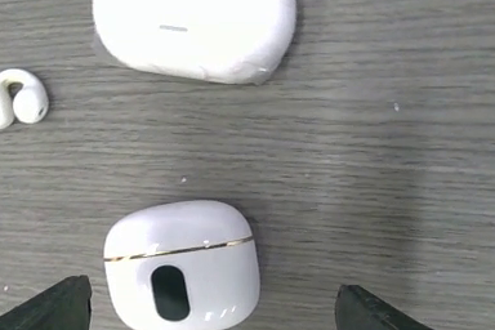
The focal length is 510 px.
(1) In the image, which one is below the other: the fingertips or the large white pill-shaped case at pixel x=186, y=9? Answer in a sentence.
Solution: The fingertips appear below the large white pill-shaped case at pixel x=186, y=9 in the image.
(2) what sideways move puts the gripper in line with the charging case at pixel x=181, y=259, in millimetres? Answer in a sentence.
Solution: I need to move sideways to line up with the charging case at pixel x=181, y=259, and the move is 10 millimetres to the left.
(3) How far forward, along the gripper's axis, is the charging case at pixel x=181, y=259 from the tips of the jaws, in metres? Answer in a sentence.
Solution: To be level with the charging case at pixel x=181, y=259, the gripper must still advance 0.017 metres.
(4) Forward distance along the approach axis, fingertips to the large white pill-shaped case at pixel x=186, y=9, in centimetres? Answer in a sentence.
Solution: Only counting the approach direction, the large white pill-shaped case at pixel x=186, y=9 is forward of the fingertip plane by 6.8 centimetres.
